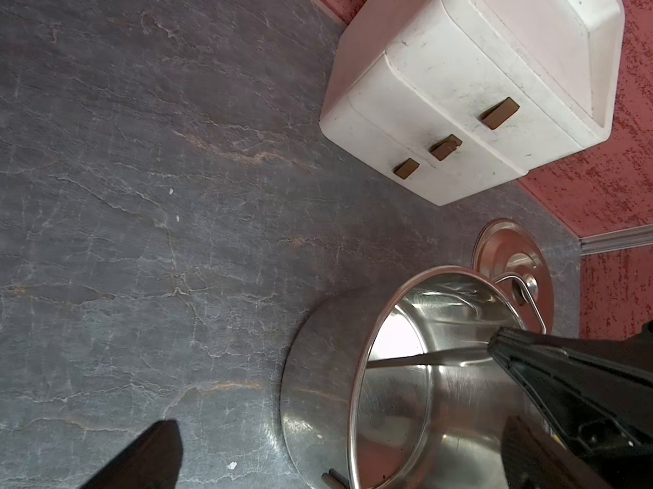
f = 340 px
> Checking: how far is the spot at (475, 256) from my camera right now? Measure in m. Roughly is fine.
0.61m
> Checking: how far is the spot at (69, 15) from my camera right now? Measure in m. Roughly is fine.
0.36m
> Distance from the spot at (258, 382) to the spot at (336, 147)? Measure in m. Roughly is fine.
0.32m
